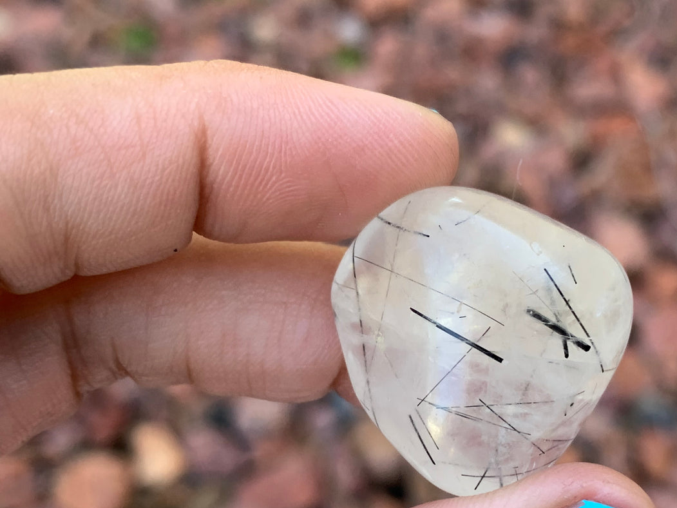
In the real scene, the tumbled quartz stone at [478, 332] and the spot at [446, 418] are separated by 0.009 m, point to point.
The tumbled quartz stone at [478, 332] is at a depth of 0.115 m.
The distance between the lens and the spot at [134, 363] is 0.146 m.
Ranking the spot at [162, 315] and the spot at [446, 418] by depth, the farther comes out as the spot at [162, 315].
